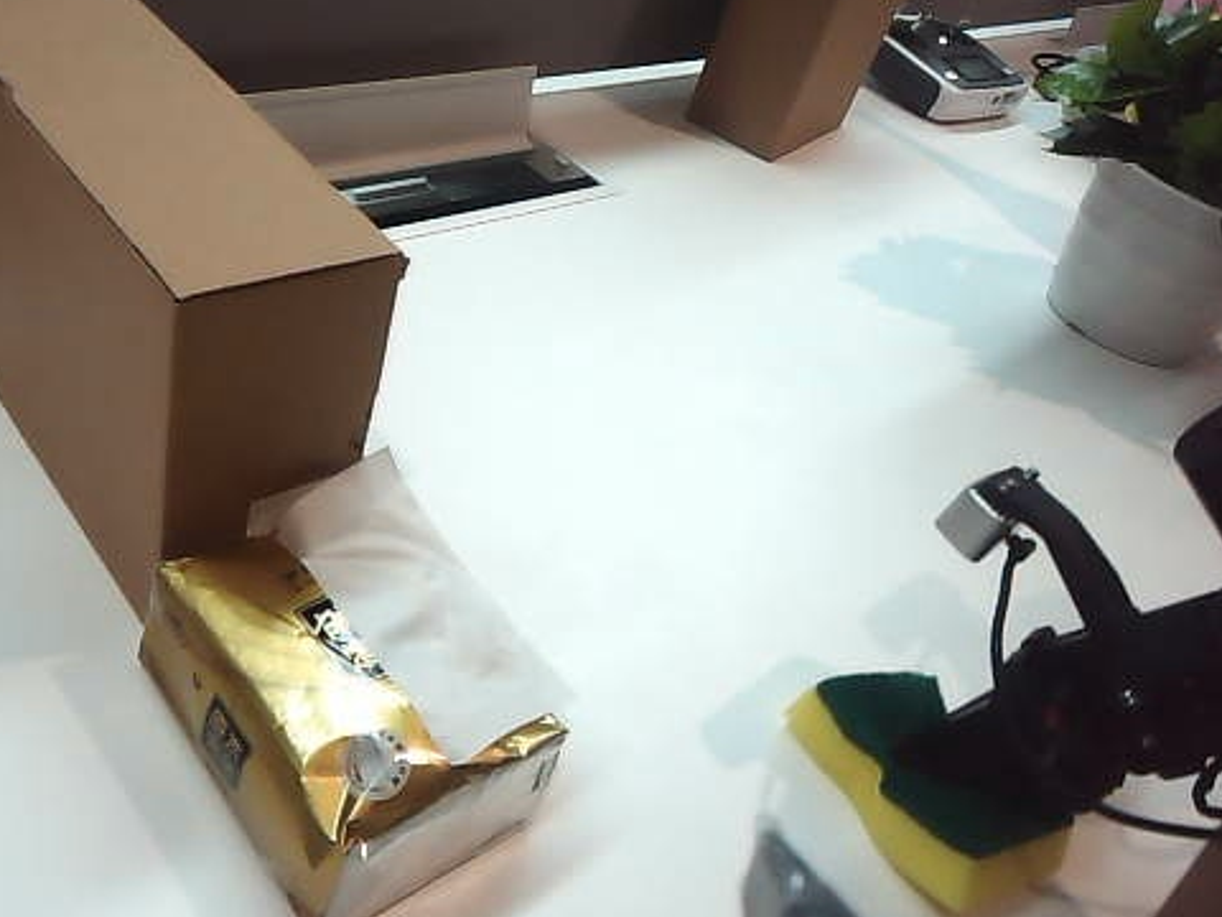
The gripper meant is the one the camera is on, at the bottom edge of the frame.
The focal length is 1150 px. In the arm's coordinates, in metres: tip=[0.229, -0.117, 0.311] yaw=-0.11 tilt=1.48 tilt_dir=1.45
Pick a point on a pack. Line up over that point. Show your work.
Pack: at (357, 742)
Going straight down, the gripper lands: below the image
Error right in the image ≈ 0.012 m
Error up in the image ≈ 0.196 m
Image right, in the arm's axes = (cos(yaw), sin(yaw)) = (cos(-0.11), sin(-0.11)) = (0.994, -0.110)
Image up, in the arm's axes = (-sin(yaw), cos(yaw)) = (0.110, 0.994)
Move = error right * image right + error up * image up = 0.012 * (0.994, -0.110) + 0.196 * (0.110, 0.994) = (0.033, 0.194) m
Target = tip + move = (0.229, -0.117) + (0.033, 0.194) = (0.262, 0.077) m
Distance to move = sqrt(0.033^2 + 0.194^2) = 0.197 m
Lined up before the move (within 0.02 m)? 0.197 >= 0.02, so no
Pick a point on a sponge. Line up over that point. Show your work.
Sponge: at (905, 806)
Going straight down, the gripper lands: below the image
Error right in the image ≈ 0.238 m
Error up in the image ≈ 0.246 m
Image right, in the arm's axes = (cos(yaw), sin(yaw)) = (cos(-0.11), sin(-0.11)) = (0.994, -0.110)
Image up, in the arm's axes = (-sin(yaw), cos(yaw)) = (0.110, 0.994)
Move = error right * image right + error up * image up = 0.238 * (0.994, -0.110) + 0.246 * (0.110, 0.994) = (0.264, 0.218) m
Target = tip + move = (0.229, -0.117) + (0.264, 0.218) = (0.493, 0.101) m
Distance to move = sqrt(0.264^2 + 0.218^2) = 0.342 m
Lined up before the move (within 0.02 m)? 0.342 >= 0.02, so no
